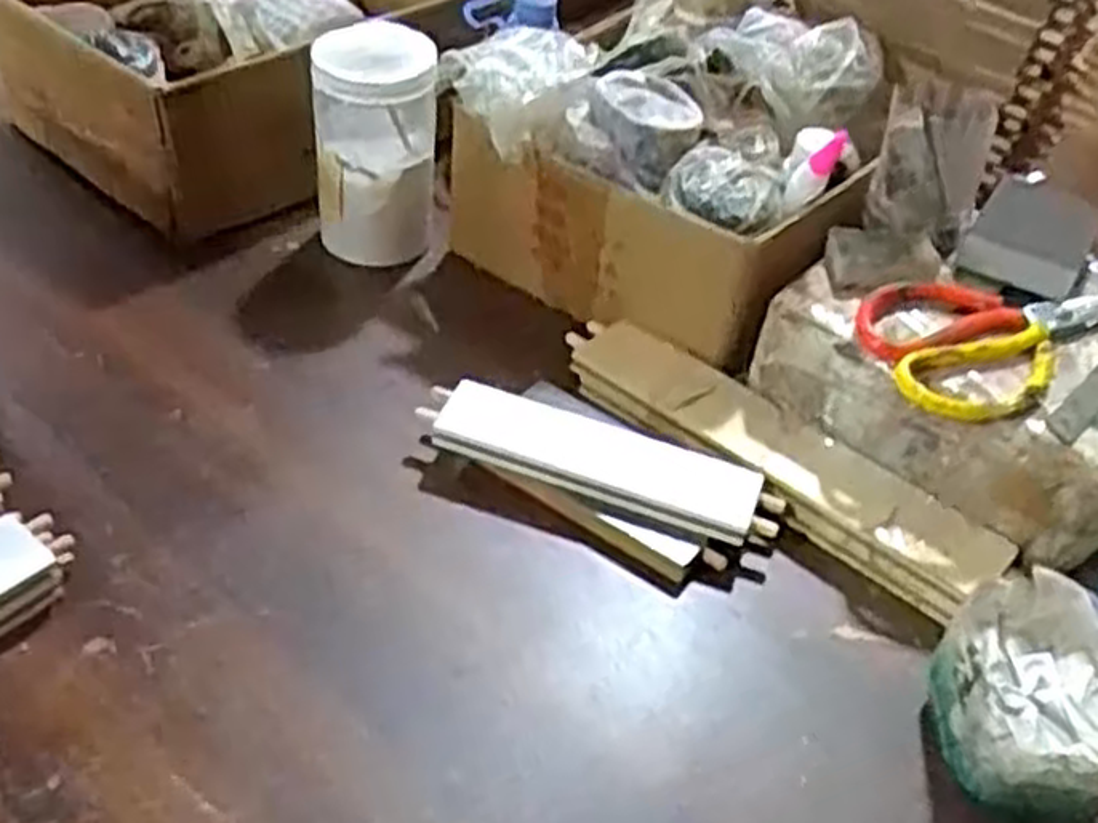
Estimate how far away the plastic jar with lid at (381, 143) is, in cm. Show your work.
Opposite edges: (374, 18), (374, 268)
Physical size ≈ 17.9 cm
Size in pixels = 268 − 18 = 250 px
Focal length ≈ 1110 px
Depth = focal length × physical size / size in pixels = 1110 × 17.9 / 250 = 79.5 cm
